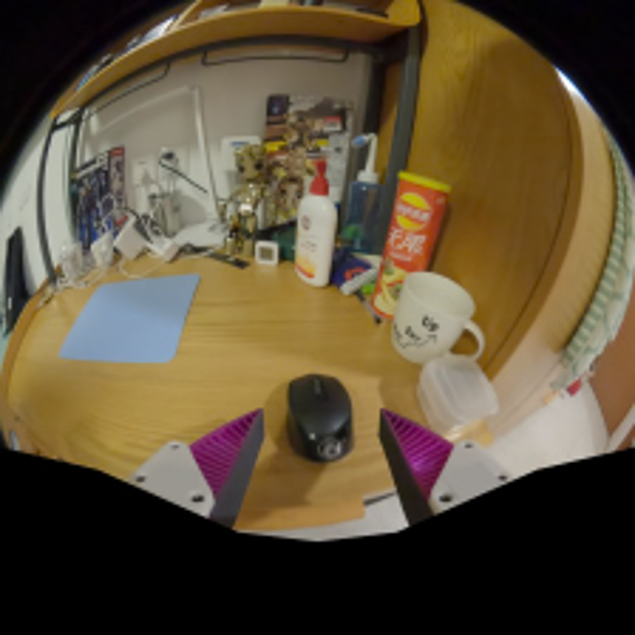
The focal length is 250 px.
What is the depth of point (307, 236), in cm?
36.8
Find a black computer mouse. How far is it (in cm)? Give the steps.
Pixel: (321, 412)
Endpoints: (290, 418), (350, 418)
Apparent size = 350 - 290 = 60 px
Actual size ~ 5.1 cm
Distance = focal length * actual size / apparent size = 250 * 5.1 / 60 = 21.2 cm
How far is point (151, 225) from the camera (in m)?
0.422
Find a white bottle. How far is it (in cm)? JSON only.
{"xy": [316, 231], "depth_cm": 35.3}
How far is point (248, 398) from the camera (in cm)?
24.6
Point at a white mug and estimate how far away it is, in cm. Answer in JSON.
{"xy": [432, 313], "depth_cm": 24.5}
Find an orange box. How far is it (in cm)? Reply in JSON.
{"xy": [420, 202], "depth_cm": 25.1}
